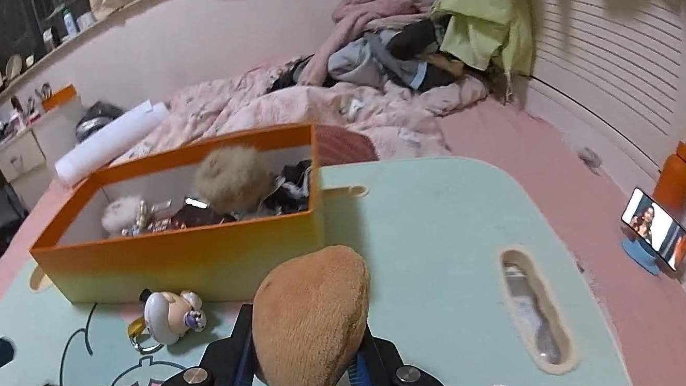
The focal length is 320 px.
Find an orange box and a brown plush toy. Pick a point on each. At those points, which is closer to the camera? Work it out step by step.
Orange box: pixel (196, 254), depth ≈ 17.8 cm
Brown plush toy: pixel (313, 325), depth ≈ 8.7 cm
Depths: 8.7 < 17.8
Closer to the camera: brown plush toy
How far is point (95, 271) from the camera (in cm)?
19.8
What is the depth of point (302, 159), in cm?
26.9
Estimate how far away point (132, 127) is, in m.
1.067
